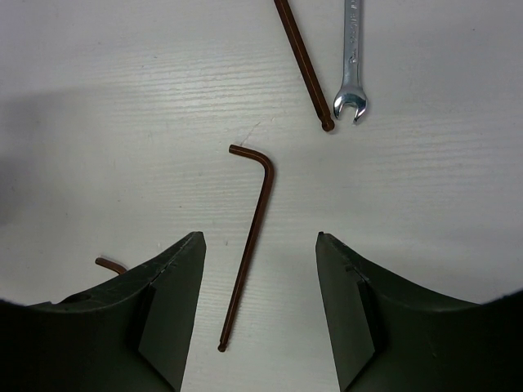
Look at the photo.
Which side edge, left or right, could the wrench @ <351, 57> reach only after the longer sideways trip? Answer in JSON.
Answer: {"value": "left"}
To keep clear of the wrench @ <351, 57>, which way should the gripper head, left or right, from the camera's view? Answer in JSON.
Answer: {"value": "left"}
